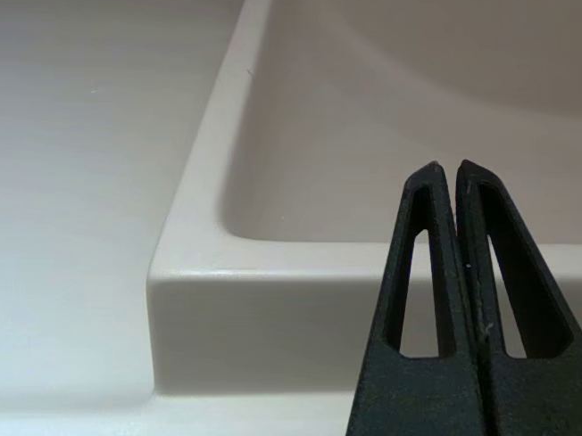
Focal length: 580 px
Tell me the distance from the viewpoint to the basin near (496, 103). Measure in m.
0.449 metres
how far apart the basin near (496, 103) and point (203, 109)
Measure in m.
0.238 metres
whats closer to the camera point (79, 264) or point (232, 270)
Point (232, 270)
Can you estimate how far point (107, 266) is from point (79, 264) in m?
0.011 metres
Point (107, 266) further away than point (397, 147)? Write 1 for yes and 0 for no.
0
